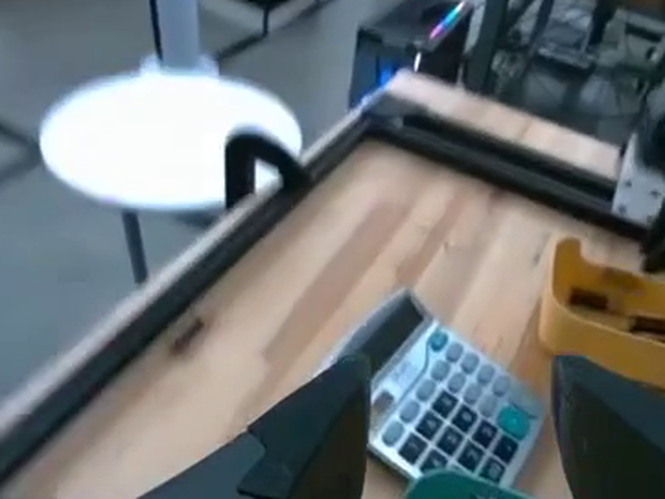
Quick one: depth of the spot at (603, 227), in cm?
About 60.8 centimetres
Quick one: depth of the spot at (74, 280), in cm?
About 167.6 centimetres
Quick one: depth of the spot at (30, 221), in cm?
About 184.5 centimetres
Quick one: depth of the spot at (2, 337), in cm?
About 152.0 centimetres
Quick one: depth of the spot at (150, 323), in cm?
About 45.8 centimetres
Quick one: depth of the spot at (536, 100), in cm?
About 249.1 centimetres
